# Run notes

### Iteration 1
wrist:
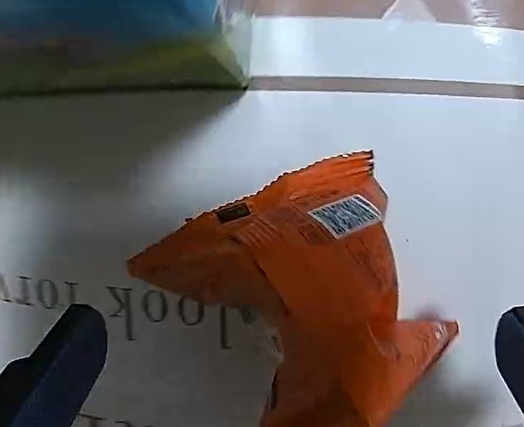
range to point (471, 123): 138 mm
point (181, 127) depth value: 146 mm

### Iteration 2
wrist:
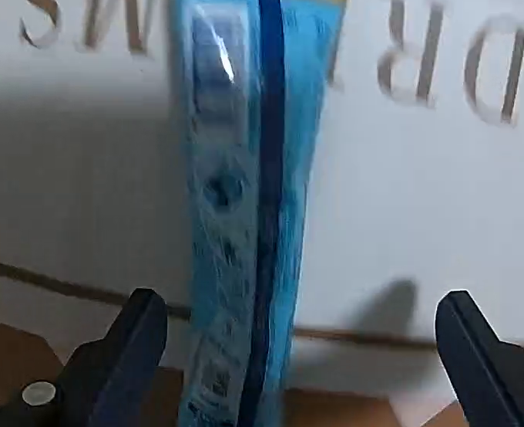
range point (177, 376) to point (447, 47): 127 mm
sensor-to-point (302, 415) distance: 150 mm
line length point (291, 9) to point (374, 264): 72 mm

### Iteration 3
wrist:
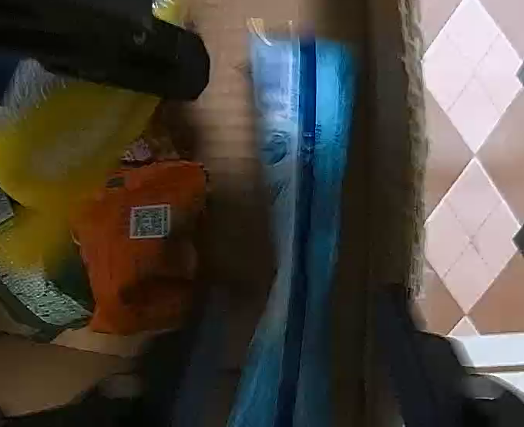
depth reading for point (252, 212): 227 mm
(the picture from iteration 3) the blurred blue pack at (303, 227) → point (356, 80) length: 67 mm
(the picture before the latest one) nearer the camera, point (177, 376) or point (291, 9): Point (291, 9)
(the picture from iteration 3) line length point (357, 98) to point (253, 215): 74 mm
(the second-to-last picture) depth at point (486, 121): 118 mm
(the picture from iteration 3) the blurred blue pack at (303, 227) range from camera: 194 mm
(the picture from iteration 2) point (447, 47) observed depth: 112 mm
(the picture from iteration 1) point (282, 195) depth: 131 mm
